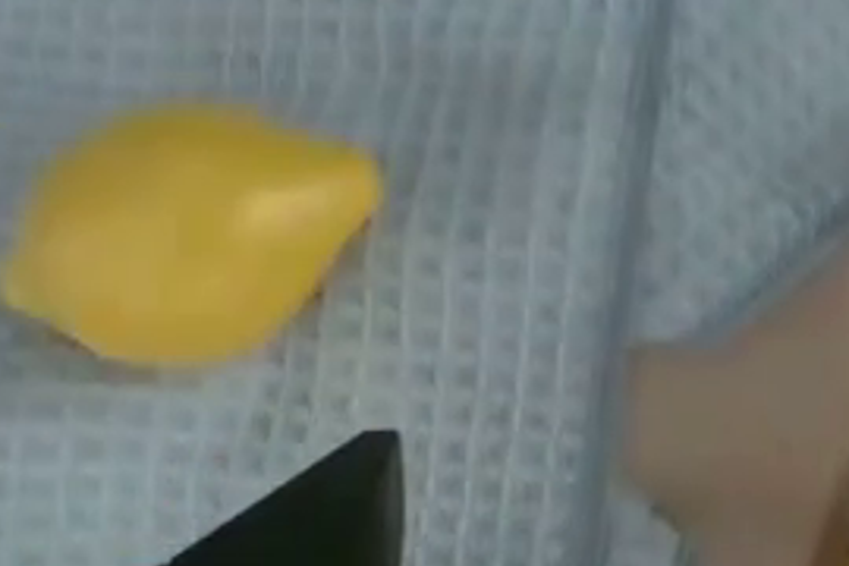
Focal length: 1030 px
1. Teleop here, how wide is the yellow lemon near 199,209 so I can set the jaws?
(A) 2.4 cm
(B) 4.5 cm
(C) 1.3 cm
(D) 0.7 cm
(B) 4.5 cm
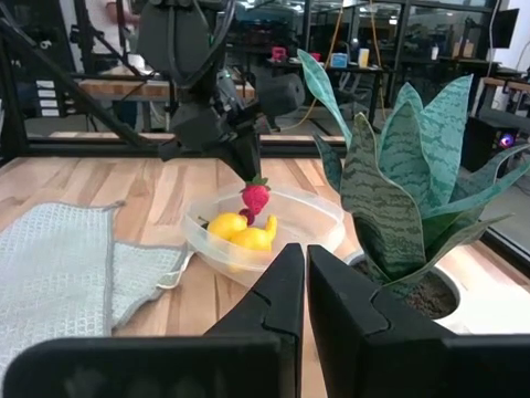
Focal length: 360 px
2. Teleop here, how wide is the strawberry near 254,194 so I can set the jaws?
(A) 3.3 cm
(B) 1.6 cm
(A) 3.3 cm
